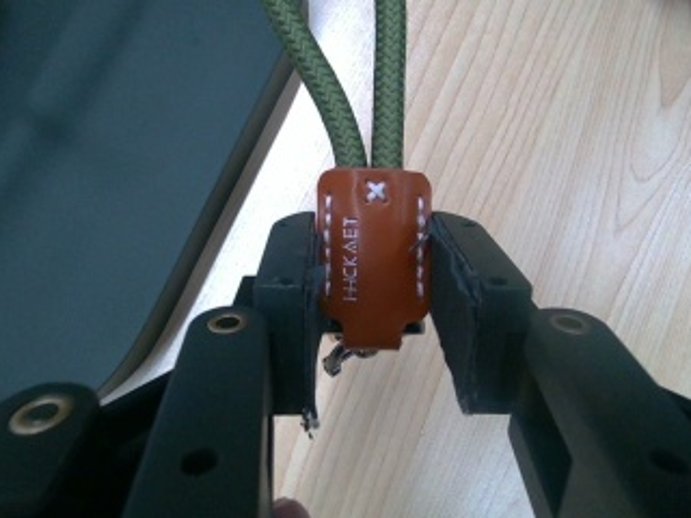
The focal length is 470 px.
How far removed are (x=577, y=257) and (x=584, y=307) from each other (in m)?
0.025

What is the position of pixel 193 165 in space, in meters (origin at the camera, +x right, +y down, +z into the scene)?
(-0.075, -0.046, 0.229)

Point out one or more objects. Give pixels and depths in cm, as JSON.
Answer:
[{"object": "dark oval tray", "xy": [48, 195], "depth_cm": 22.6}, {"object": "wooden table", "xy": [586, 141], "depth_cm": 23.7}]

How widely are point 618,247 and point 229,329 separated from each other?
220 millimetres

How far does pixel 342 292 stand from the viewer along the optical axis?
0.339 feet

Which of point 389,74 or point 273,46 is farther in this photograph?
point 273,46

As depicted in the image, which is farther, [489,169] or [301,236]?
[489,169]

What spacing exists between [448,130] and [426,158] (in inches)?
0.72

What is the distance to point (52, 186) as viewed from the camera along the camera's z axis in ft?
0.743

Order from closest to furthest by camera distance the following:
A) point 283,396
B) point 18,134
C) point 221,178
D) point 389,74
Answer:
point 283,396 → point 389,74 → point 221,178 → point 18,134

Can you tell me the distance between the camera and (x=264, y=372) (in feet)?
0.219

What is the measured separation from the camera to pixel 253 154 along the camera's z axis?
9.09 inches

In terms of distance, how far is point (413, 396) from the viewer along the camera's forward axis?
22.3 centimetres

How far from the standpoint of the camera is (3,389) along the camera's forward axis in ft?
0.712

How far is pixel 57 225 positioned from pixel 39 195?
1.7cm

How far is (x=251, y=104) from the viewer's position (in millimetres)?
233

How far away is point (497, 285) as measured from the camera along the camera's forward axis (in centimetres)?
7.9

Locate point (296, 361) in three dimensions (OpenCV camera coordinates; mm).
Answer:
(-9, 18, 83)
